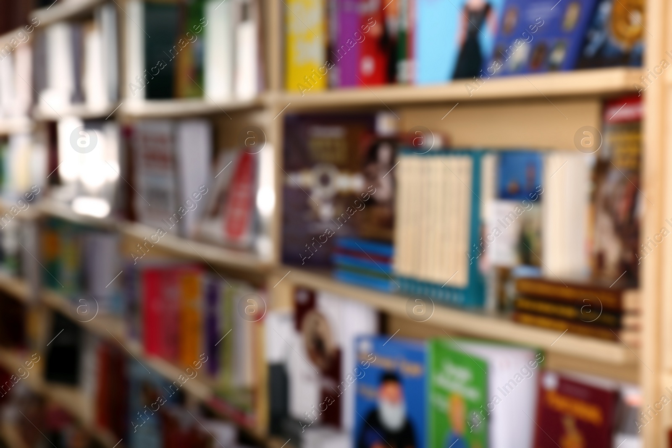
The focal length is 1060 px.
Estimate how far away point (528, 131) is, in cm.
168.1
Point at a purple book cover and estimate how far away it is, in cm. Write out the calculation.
Pixel: (212, 325)
Edges: (211, 279), (212, 375)
Apparent size = sqrt((212 - 211)^2 + (375 - 279)^2) = 96 px
Real size: about 20.0 cm
Distance from the camera = focal length * real size / apparent size = 1060 * 20.0 / 96 = 220.8 cm
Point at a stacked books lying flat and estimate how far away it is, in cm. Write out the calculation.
Pixel: (579, 309)
Edges: (517, 297), (640, 320)
Apparent size = sqrt((640 - 517)^2 + (320 - 297)^2) = 125 px
Real size: about 16.4 cm
Distance from the camera = focal length * real size / apparent size = 1060 * 16.4 / 125 = 139.1 cm
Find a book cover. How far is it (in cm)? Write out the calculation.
Pixel: (619, 195)
Edges: (616, 285), (621, 98)
Apparent size = sqrt((621 - 616)^2 + (285 - 98)^2) = 187 px
Real size: about 24.9 cm
Distance from the camera = focal length * real size / apparent size = 1060 * 24.9 / 187 = 141.1 cm
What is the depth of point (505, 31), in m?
1.51
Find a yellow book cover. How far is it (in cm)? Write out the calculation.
Pixel: (190, 316)
Edges: (189, 365), (191, 269)
Apparent size = sqrt((191 - 189)^2 + (365 - 269)^2) = 96 px
Real size: about 20.5 cm
Distance from the camera = focal length * real size / apparent size = 1060 * 20.5 / 96 = 226.4 cm
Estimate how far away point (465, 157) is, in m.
1.55
